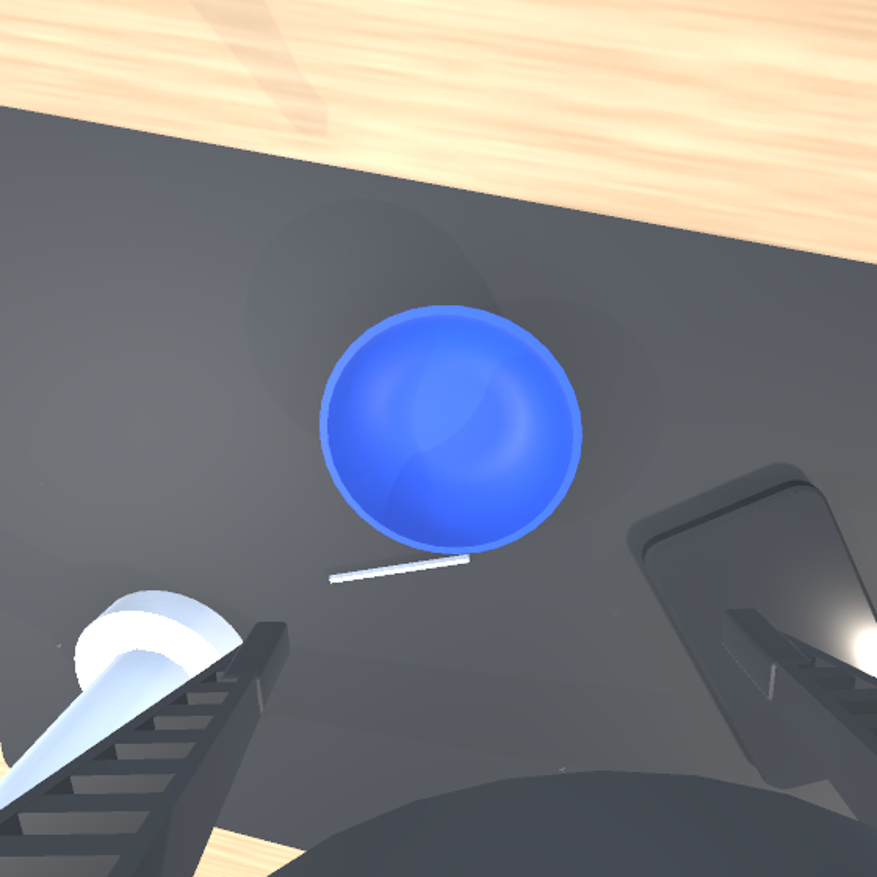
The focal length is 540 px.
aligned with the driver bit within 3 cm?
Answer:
No
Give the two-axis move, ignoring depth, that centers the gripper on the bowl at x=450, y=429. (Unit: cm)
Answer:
1 cm to the left, then 3 cm up
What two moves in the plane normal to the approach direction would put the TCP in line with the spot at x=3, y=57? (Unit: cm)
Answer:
18 cm to the left, then 17 cm up
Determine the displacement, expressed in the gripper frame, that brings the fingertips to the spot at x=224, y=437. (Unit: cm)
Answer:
11 cm to the left, then 2 cm up, then 12 cm forward
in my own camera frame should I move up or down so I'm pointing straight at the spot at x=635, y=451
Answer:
Up
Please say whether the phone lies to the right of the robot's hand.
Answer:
Yes
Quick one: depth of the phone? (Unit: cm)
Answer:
About 23 cm
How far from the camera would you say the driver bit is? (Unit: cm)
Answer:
About 25 cm
